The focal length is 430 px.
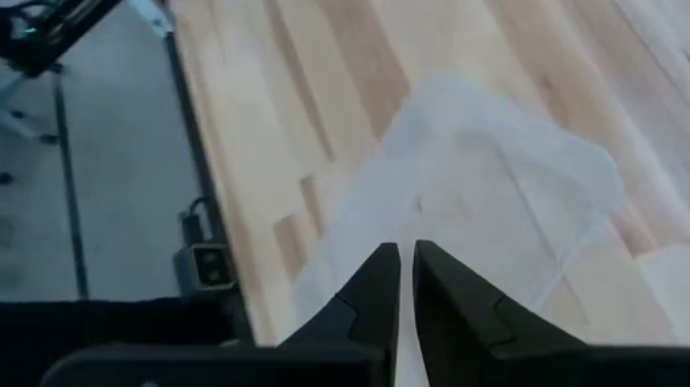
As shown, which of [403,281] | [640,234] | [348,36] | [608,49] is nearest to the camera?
[403,281]

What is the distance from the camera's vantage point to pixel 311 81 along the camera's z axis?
1.408 ft

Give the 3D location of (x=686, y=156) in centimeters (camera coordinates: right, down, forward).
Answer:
(22.7, -2.5, 27.3)

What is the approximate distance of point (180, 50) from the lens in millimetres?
530

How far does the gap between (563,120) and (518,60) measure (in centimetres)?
6.2

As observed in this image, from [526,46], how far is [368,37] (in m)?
0.146

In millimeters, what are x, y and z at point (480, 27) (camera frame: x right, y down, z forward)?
(114, -141, 355)

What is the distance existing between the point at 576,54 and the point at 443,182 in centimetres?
14.0

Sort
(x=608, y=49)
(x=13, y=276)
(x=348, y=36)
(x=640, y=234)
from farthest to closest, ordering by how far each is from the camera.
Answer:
1. (x=13, y=276)
2. (x=348, y=36)
3. (x=608, y=49)
4. (x=640, y=234)

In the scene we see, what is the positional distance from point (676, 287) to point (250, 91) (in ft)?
1.344

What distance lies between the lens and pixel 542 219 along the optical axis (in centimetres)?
30.9

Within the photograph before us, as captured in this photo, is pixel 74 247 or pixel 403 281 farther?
pixel 74 247

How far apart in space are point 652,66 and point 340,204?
26.2 centimetres

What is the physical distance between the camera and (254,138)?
0.452m

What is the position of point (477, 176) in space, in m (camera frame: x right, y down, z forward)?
(0.106, -0.014, 0.337)

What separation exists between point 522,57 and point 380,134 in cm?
13.3

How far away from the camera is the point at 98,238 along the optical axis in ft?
5.658

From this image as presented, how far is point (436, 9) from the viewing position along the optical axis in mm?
376

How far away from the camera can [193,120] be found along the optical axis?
0.500 m

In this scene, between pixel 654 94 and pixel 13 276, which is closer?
pixel 654 94

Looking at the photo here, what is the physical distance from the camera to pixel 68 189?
182.6 centimetres

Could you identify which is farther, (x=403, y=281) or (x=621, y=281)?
(x=621, y=281)

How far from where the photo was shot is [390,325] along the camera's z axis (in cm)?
6.4
